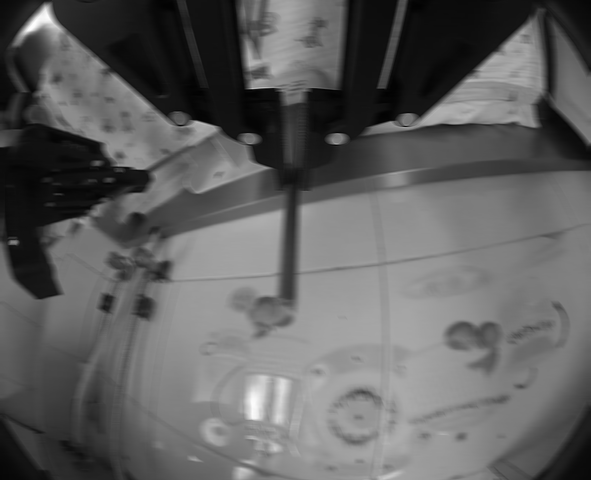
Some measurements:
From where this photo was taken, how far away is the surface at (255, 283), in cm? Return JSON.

{"estimate_cm": 29.4}

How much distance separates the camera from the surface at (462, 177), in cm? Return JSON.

{"estimate_cm": 23.9}

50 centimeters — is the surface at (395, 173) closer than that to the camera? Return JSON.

{"estimate": true}

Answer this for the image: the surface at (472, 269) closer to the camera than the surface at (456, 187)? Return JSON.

{"estimate": true}

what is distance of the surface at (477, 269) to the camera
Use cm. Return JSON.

{"estimate_cm": 18.2}

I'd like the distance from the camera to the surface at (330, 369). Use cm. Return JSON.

{"estimate_cm": 19.9}

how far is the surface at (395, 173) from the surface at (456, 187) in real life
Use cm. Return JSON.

{"estimate_cm": 9.2}

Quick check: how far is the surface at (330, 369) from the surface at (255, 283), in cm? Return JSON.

{"estimate_cm": 14.7}

